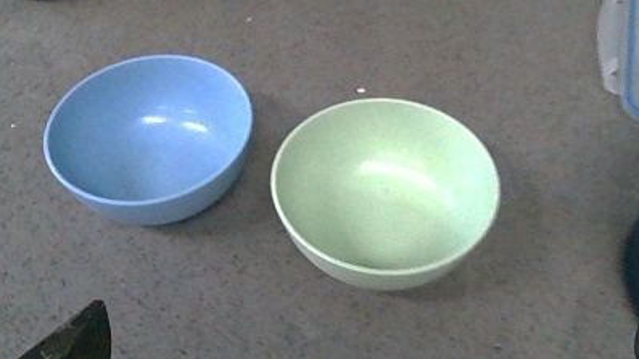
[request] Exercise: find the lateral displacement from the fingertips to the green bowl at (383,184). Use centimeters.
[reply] right by 4.3
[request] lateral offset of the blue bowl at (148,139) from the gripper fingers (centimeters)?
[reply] left by 12.4
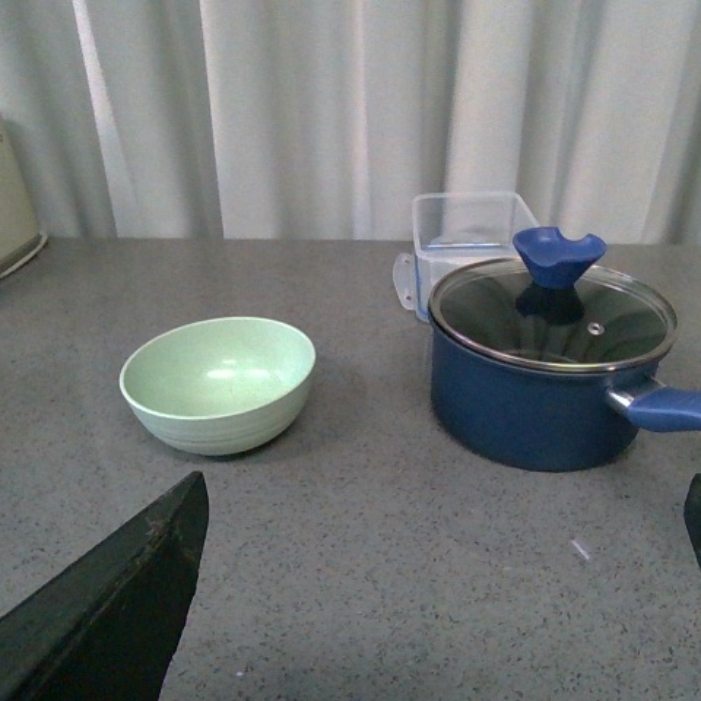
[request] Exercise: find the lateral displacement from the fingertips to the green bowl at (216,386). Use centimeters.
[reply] left by 14.5
